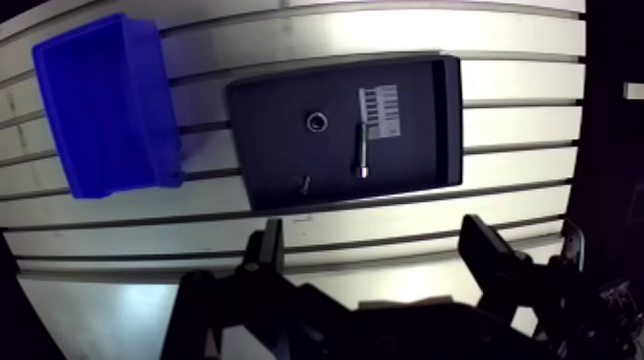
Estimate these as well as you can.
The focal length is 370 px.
Input: Depth estimate for the short screw near (x=305, y=184), please. Give it in mm. Just the number.
Output: 362
Input: Give the depth of the white barcode label near (x=379, y=99) relative to the camera. Give it in mm. Just the number.
Output: 332
Input: For my depth test, please say which of the point at (x=113, y=297) and the long silver bolt near (x=361, y=153) is the farther object.
Output: point at (x=113, y=297)
Input: From where this photo was taken, how far away is the black tray near (x=423, y=144)? Give it in mm. Just the number.
Output: 349
Input: Please tell me the depth of the point at (x=529, y=26) as seen from the camera. Give it in mm. Just the number.
Output: 301
Input: How far away does the point at (x=259, y=121) sit from the point where this was shot? Give it in mm. Just the number.
Output: 340
Input: From where this photo was taken, how far away is the point at (x=136, y=130)? Give it in mm. Just the number.
Output: 348
